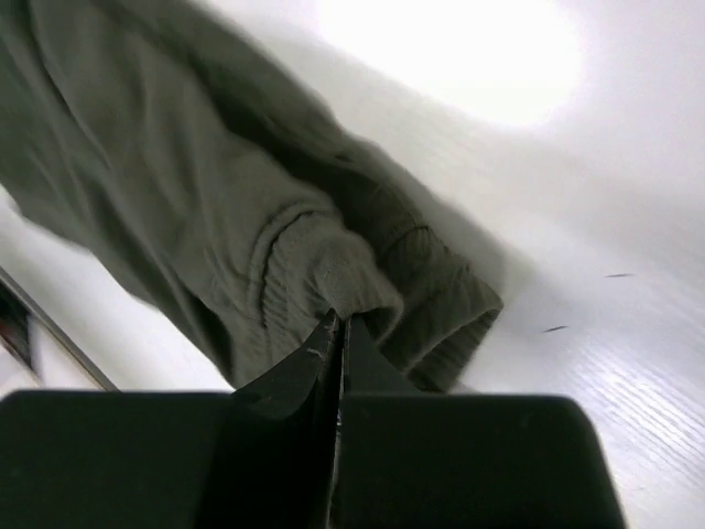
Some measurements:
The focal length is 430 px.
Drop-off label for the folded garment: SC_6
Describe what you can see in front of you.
A crumpled, dark grey-green piece of fabric with ribbed, stitched edges lies on a shiny white surface. Your dark gripper is at the bottom of the view, with its tip up against the cloth. There are a couple of small dark marks on the surface to the right.
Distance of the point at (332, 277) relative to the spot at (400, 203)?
6.9 cm
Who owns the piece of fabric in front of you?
Can't tell from a photo.
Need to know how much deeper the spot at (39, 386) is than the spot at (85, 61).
28.0 cm
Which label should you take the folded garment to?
The folded garment should go to SC_6.
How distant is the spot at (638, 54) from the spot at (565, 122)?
3.1 cm
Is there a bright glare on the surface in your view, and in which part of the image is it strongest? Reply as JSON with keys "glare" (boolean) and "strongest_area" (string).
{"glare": true, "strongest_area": "top right"}
